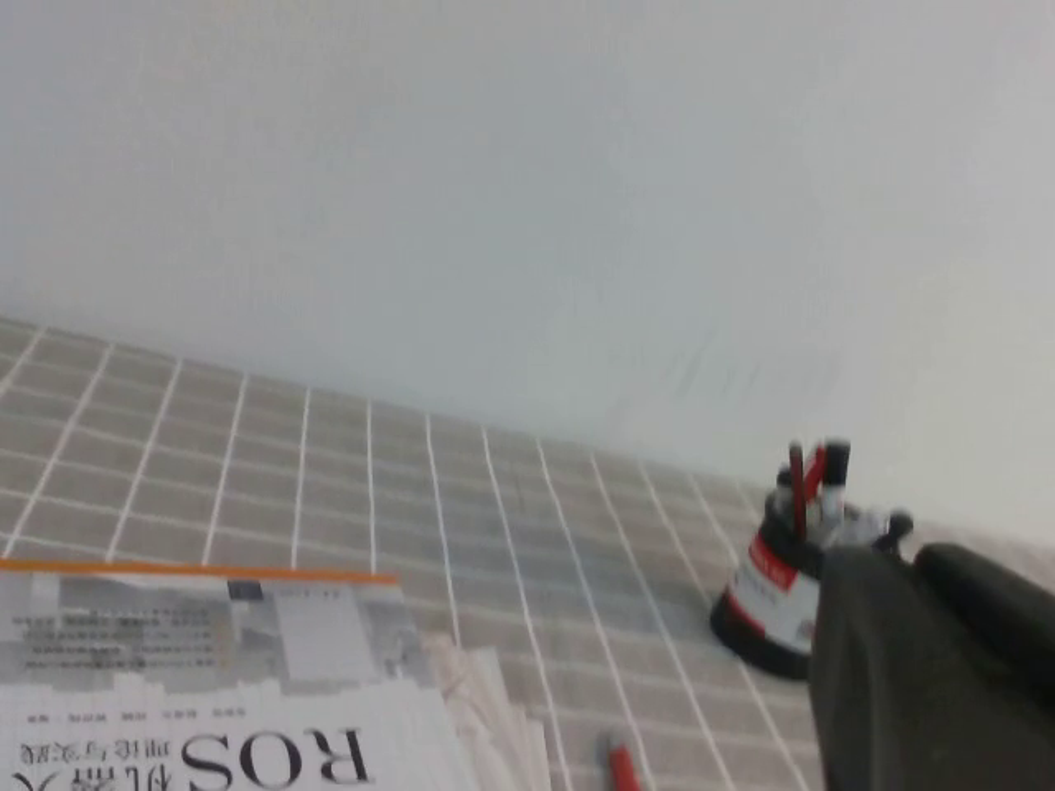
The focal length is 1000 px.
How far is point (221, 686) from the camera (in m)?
0.40
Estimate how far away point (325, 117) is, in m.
0.70
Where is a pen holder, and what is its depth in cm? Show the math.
Pixel: (764, 617)
Endpoints: (749, 663), (809, 542)
Span in the image = √((809 - 749)² + (663 - 542)²) = 135 px
Physical span ≈ 8.7 cm
Distance from the camera = focal length × physical span / span in the image = 1000 × 8.7 / 135 = 64.4 cm
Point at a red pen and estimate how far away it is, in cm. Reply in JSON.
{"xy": [620, 750], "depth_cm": 51.0}
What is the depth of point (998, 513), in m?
0.94
